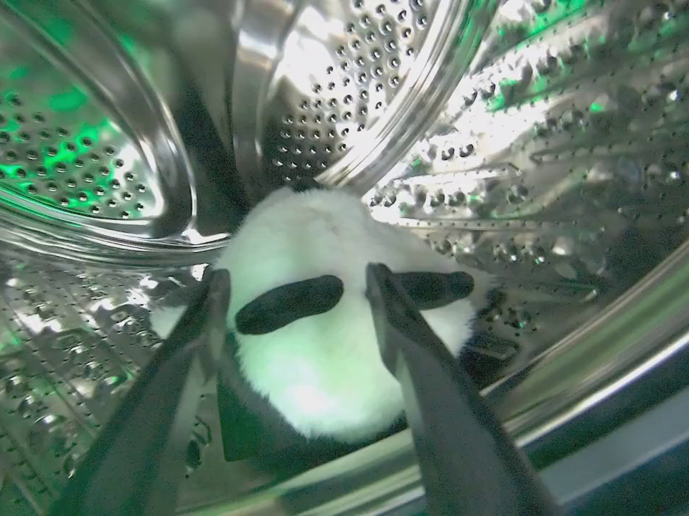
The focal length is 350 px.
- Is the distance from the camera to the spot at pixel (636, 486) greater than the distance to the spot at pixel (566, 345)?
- no
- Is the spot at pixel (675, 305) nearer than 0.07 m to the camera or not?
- no
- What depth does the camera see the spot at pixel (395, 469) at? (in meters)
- 0.126 m
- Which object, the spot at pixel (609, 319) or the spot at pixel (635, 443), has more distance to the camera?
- the spot at pixel (609, 319)
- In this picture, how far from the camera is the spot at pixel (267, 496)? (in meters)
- 0.124 m
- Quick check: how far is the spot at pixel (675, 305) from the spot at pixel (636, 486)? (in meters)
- 0.057 m
